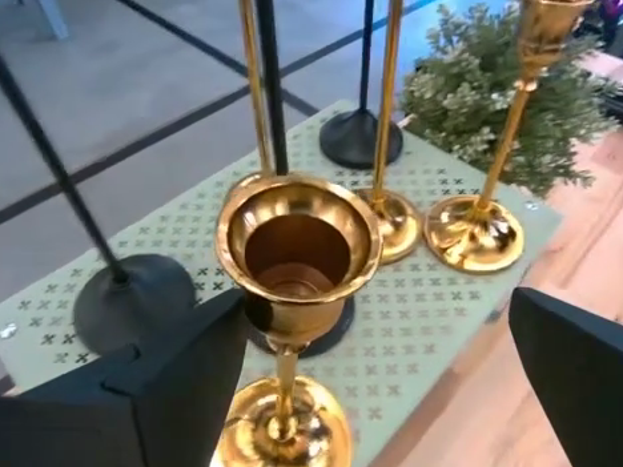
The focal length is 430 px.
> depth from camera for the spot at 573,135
0.349 m.
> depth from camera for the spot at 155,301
0.261 m.
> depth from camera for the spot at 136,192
1.752 m.
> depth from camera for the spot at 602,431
0.071 m.
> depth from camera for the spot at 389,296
0.275 m.
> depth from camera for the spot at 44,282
0.294 m.
